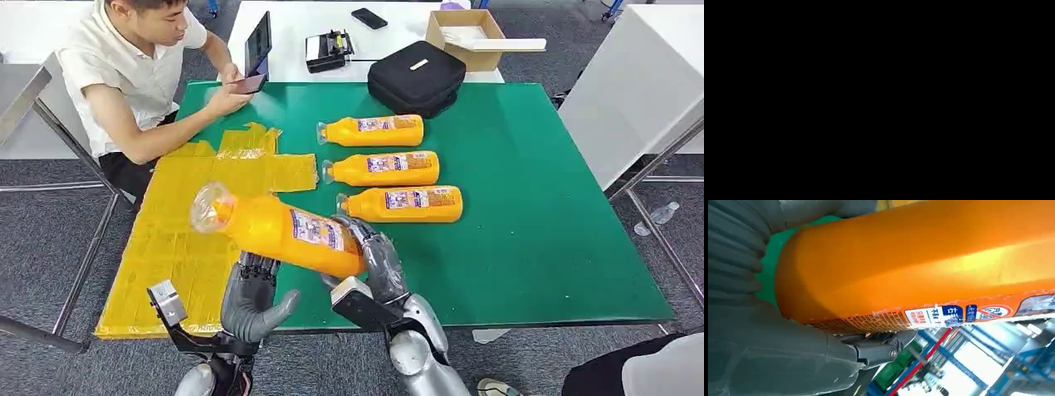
Along the viewing direction, how far away is point (861, 378) (metres)?
Answer: ~0.67 m
Estimate the camera's range to point (885, 380). Use metres.
Answer: ~2.43 m
How far is point (861, 378) away from point (885, 380) (metres)?
Answer: ~1.95 m
